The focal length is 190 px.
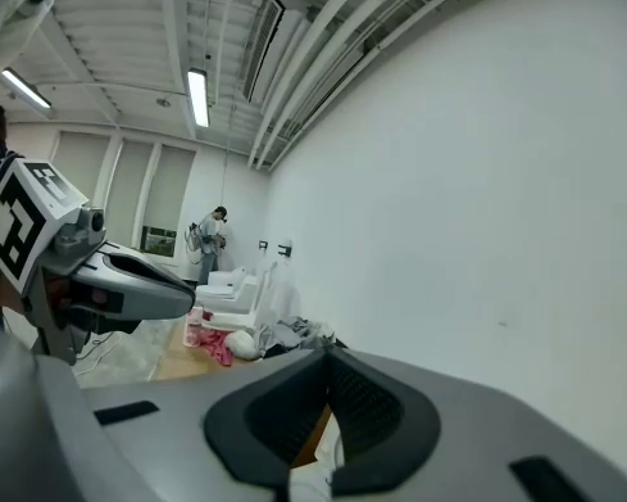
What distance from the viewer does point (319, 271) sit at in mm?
1239

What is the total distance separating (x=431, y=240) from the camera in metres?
0.572

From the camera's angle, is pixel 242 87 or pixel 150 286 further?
pixel 242 87

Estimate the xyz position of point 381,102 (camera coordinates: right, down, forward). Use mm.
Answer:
(381, -872, 931)

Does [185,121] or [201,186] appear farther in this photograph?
[201,186]

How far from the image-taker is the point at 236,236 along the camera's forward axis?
359.5 cm

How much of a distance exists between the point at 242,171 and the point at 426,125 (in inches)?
144.58

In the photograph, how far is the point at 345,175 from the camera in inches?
45.67

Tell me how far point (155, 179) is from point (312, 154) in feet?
11.064

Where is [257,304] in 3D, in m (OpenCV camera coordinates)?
(-0.484, 0.457, 1.596)

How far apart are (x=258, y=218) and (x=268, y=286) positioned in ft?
8.284

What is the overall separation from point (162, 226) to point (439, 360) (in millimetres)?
4369

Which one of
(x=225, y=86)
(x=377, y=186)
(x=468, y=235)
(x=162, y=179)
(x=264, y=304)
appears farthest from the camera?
(x=162, y=179)

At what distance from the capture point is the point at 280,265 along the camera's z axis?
6.823ft

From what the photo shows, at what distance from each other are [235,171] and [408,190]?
370.8 cm

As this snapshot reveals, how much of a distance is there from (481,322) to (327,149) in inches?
60.77

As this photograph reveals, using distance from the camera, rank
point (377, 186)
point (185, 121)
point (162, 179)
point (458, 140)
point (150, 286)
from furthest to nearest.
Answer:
point (162, 179) > point (185, 121) > point (377, 186) > point (458, 140) > point (150, 286)

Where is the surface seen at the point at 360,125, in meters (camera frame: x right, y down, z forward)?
(0.291, -0.805, 1.093)

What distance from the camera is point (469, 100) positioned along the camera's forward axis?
0.458 m

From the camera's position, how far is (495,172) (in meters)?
0.393

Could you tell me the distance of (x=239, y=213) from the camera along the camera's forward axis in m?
3.604

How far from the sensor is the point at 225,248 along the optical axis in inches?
139.39

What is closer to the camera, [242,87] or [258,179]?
[242,87]
